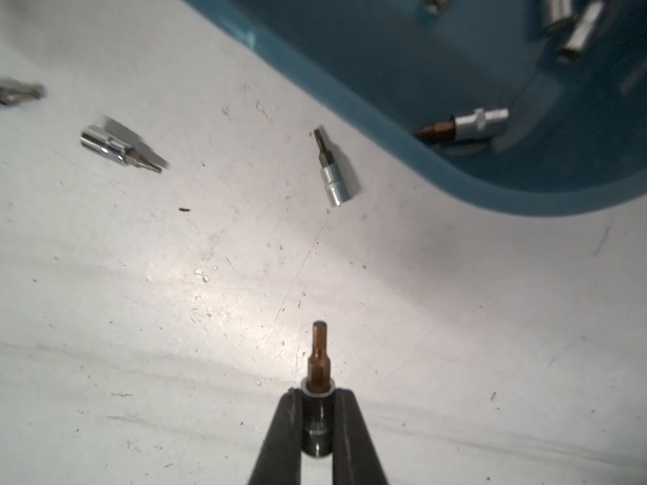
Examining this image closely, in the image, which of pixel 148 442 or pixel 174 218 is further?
pixel 148 442

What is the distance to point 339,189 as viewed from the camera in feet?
0.456

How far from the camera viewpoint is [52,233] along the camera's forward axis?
0.520 ft

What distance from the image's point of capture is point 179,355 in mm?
165

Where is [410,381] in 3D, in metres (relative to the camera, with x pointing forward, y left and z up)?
(0.156, -0.045, -0.067)

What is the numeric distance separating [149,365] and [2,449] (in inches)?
4.83

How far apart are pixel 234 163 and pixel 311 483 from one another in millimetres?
170

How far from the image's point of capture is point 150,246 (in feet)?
0.509

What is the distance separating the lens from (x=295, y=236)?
0.148 m

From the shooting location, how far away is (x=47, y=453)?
186 millimetres

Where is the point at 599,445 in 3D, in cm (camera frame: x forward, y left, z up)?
(15.4, -13.8, -9.5)

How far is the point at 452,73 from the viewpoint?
0.417 ft

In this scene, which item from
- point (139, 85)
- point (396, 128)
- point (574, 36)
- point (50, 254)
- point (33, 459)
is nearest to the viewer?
point (396, 128)

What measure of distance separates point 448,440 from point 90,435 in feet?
0.682

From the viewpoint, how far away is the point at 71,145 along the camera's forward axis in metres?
0.149

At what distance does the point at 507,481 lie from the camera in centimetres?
16.2

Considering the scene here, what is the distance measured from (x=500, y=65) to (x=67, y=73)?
0.199 meters

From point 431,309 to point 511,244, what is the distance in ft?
0.151

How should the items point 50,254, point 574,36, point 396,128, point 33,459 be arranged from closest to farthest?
point 396,128
point 574,36
point 50,254
point 33,459

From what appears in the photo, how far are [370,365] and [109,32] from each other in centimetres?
19.6

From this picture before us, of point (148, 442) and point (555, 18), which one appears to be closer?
point (555, 18)

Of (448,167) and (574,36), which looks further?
(574,36)

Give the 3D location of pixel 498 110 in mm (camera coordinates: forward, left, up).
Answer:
(121, -70, 50)
